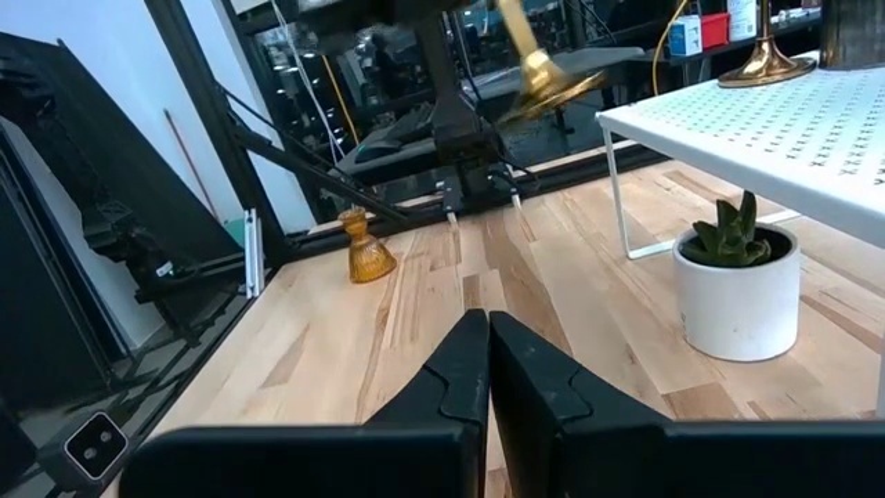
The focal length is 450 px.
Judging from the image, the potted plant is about 10.5 centimetres long.
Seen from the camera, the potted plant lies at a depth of 29.1 centimetres.
